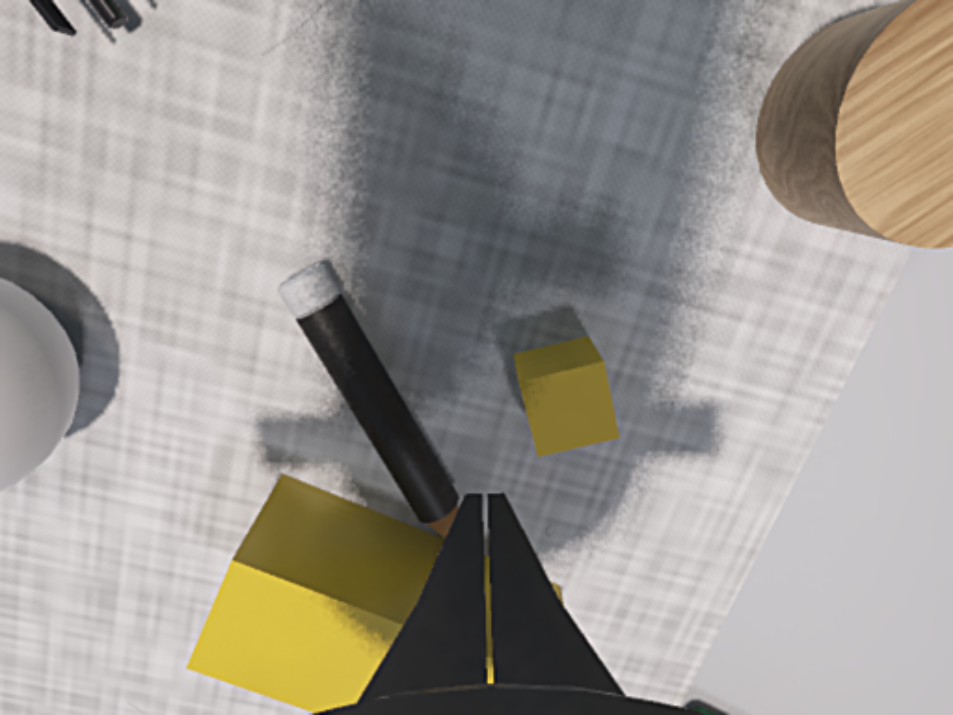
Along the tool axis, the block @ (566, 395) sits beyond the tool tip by 0.8 in.
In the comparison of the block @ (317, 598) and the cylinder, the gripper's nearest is the block.
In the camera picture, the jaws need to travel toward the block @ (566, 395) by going up.
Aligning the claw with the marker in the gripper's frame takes 1.1 in left and 0.6 in up.
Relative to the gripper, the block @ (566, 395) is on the right.
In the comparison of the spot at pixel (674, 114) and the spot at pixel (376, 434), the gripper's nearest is the spot at pixel (376, 434).
